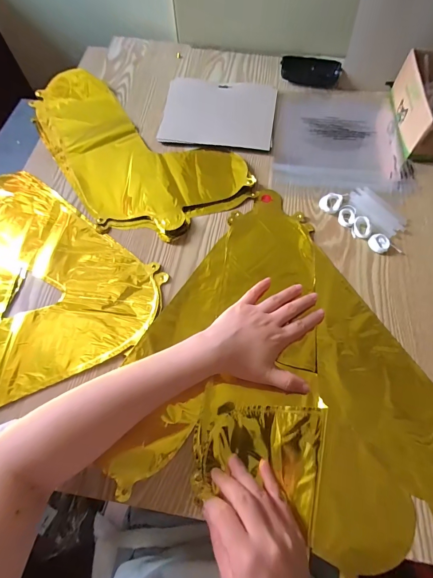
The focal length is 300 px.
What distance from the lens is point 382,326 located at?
0.38 metres

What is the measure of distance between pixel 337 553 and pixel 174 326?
277 millimetres

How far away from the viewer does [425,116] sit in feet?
1.49

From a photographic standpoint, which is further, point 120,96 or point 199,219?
point 120,96

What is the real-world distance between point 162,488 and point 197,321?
18.1cm

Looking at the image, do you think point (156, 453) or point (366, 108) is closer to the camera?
point (156, 453)

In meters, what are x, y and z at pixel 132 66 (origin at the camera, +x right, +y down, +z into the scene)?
(-0.175, -0.463, 0.634)

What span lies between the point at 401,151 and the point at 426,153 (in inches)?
1.61

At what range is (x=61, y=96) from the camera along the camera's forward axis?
0.58 metres

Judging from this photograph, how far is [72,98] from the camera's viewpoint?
1.899ft

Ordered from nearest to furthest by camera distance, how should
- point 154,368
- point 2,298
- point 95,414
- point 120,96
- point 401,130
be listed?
point 95,414 < point 154,368 < point 2,298 < point 401,130 < point 120,96

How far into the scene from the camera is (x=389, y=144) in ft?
1.74

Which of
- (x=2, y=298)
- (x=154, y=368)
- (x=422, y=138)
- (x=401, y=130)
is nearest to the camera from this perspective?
(x=154, y=368)

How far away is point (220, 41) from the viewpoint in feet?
2.15

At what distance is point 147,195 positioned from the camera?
0.47m

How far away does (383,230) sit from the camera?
0.44m

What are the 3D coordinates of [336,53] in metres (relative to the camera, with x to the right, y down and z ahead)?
(0.247, -0.486, 0.630)

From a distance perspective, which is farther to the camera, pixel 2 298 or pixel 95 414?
pixel 2 298

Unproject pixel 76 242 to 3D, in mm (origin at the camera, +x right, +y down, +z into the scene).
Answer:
(-203, -68, 442)

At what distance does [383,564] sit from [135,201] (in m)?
0.51

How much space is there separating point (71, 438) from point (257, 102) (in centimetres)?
60.0

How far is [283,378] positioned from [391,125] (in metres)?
0.51

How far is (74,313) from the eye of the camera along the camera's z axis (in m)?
0.39
